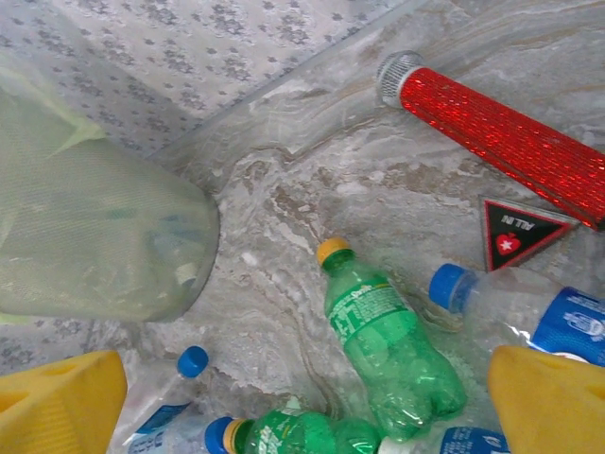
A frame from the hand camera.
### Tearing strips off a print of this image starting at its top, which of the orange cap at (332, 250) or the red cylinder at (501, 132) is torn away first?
The red cylinder.

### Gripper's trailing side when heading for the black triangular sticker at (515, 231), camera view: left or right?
Left.

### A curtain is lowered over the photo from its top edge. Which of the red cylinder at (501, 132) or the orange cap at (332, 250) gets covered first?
The red cylinder.

